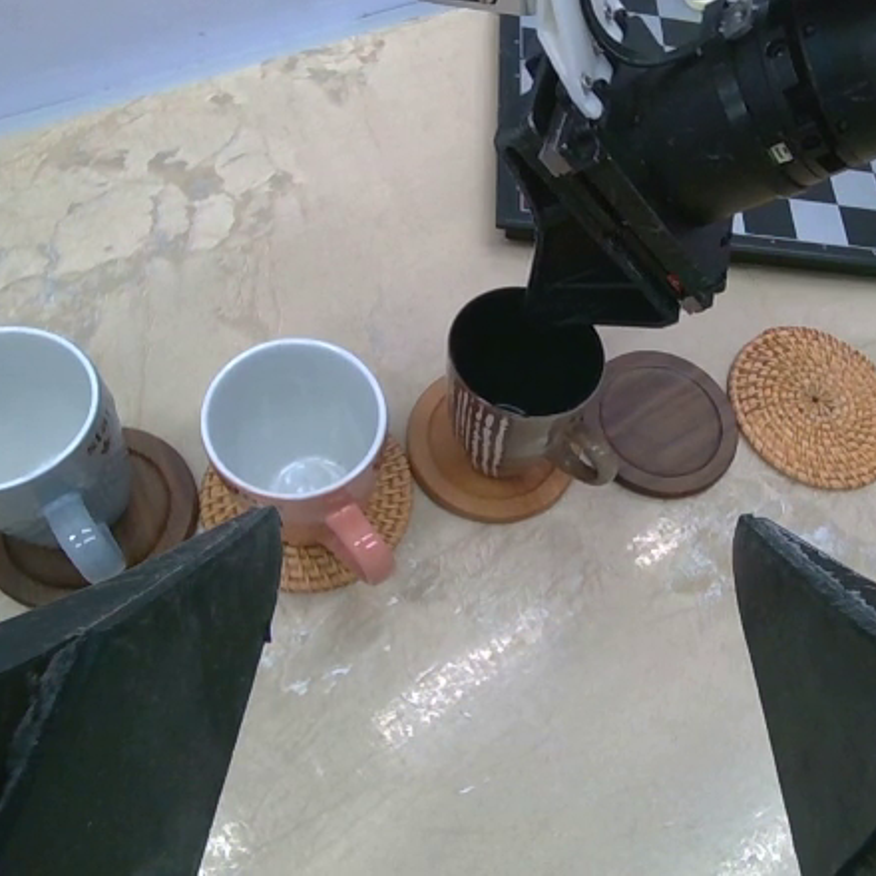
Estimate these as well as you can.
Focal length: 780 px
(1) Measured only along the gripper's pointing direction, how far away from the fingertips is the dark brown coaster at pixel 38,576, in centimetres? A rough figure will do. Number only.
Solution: 9
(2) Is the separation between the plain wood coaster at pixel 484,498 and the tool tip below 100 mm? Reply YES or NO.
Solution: NO
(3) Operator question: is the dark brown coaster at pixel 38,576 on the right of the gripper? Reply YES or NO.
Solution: NO
